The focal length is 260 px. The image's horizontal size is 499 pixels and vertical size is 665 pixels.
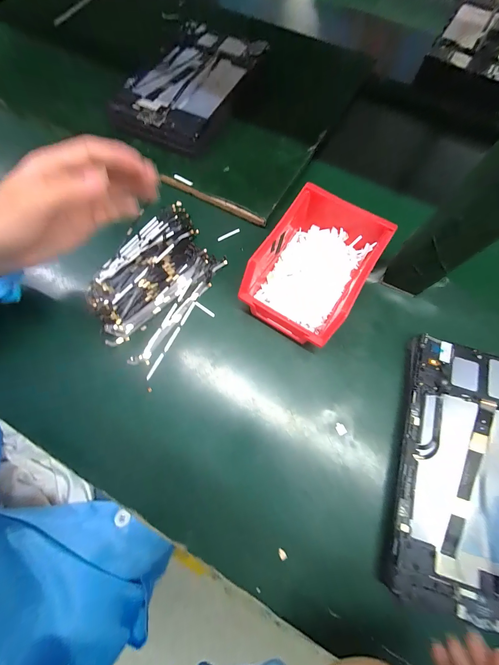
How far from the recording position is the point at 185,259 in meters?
0.328

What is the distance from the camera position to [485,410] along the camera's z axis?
26.6 cm

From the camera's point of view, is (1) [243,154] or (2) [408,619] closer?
(2) [408,619]

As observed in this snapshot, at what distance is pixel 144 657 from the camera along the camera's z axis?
2.087 ft

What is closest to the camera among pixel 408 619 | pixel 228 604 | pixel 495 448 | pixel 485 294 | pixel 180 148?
pixel 408 619

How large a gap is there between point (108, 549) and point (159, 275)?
361 millimetres

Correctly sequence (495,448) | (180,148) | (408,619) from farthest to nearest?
(180,148), (495,448), (408,619)

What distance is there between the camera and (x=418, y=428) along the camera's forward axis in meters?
0.262

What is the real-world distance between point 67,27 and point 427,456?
0.883 m

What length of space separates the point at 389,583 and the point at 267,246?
1.049ft

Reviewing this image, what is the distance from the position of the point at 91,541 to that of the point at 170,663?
23.35 inches

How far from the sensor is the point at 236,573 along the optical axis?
0.783ft

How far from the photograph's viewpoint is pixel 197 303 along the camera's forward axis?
31.7cm

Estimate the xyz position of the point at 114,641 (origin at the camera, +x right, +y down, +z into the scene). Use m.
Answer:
(-0.181, 0.417, 0.353)

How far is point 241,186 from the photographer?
35.6 cm

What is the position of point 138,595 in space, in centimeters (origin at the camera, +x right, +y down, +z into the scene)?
(-16.2, 38.5, 38.3)

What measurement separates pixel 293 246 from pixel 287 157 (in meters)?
0.154

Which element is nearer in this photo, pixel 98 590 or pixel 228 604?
pixel 98 590

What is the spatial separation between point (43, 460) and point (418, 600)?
0.480m

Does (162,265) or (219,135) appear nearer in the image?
(162,265)

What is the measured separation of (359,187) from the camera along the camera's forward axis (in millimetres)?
377

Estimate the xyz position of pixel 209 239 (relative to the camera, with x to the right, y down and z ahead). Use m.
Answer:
(-0.053, -0.123, 0.346)

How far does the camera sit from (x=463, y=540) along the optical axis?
232 mm
